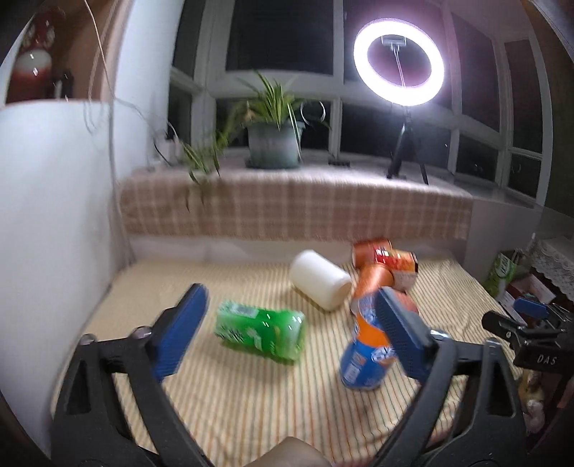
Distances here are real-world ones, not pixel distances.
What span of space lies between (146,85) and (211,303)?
0.621 m

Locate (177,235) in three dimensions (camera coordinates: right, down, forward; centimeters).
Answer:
(-25.0, 1.7, 46.0)

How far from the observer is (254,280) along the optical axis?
1.426ft

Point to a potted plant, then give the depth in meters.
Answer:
[274,140], 0.490 meters

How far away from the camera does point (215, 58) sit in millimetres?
872

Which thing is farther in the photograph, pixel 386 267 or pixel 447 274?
pixel 447 274

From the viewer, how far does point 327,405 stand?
0.197 metres

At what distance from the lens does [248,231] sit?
464 mm

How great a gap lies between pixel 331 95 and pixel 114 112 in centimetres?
101.9

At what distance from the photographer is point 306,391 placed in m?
0.218

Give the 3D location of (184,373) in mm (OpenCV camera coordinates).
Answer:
(-136, 190, 222)

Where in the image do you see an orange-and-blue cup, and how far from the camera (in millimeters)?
(366,352), 190 millimeters

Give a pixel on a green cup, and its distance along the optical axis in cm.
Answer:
[262, 334], 24.9 cm

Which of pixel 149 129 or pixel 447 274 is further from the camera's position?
pixel 149 129

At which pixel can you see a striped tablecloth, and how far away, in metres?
(251, 395), 0.207 metres

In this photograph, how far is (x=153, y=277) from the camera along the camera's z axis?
409mm

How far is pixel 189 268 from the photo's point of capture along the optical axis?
456 millimetres

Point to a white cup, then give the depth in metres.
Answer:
(321,280), 0.344 metres

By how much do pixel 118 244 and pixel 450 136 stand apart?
1828 millimetres

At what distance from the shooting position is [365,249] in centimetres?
46.3

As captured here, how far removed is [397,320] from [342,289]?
26.7cm

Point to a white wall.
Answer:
[54,216]

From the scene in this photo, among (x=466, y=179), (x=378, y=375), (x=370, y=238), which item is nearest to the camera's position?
(x=378, y=375)
